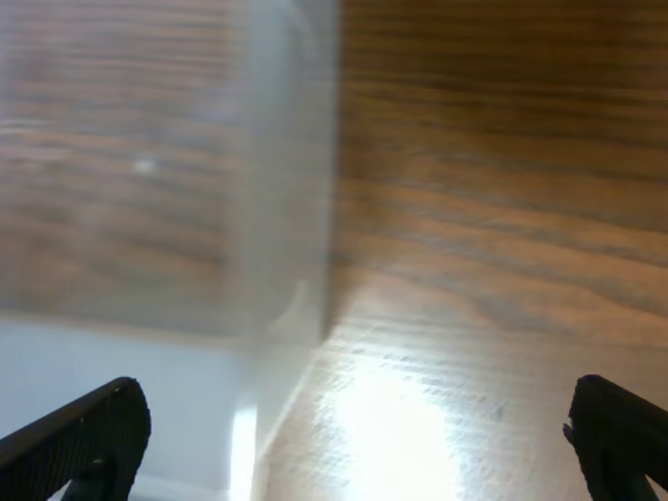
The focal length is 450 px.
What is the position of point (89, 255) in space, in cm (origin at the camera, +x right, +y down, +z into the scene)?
(-11.7, 0.2, 22.1)

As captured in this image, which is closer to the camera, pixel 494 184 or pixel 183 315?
pixel 494 184

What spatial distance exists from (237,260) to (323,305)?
43 millimetres

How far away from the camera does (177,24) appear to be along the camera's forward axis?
0.636 ft

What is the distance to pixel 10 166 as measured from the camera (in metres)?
0.226

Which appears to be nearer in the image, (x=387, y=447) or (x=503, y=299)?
(x=503, y=299)

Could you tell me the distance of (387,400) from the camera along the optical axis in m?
0.193

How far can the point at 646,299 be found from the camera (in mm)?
162

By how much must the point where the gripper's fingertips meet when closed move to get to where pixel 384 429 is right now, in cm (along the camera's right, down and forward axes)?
(1.9, 4.3, 10.0)

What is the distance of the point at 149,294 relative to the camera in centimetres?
21.5

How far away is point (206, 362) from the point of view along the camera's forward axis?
0.212 metres

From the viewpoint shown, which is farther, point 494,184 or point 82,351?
point 82,351

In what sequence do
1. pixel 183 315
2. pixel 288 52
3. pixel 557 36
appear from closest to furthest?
pixel 557 36 → pixel 288 52 → pixel 183 315

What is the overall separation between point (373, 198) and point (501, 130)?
0.180 feet

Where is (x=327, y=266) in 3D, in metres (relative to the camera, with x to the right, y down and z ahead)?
(-0.002, 0.007, 0.191)

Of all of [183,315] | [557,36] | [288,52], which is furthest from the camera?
[183,315]

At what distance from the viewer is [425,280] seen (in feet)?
0.595

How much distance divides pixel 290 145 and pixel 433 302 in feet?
0.287

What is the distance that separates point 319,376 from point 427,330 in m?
0.052

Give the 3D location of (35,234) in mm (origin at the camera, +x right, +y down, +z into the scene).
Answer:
(-148, -8, 228)

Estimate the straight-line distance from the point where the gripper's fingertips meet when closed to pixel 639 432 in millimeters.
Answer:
52

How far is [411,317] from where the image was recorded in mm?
185

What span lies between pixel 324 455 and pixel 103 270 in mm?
136

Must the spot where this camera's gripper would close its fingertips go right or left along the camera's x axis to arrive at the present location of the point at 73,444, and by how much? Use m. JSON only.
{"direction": "left", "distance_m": 0.045}

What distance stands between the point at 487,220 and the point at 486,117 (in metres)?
0.039

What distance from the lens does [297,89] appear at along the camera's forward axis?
7.25 inches

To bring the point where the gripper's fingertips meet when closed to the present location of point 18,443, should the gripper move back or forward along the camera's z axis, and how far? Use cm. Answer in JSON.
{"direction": "back", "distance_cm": 2.8}
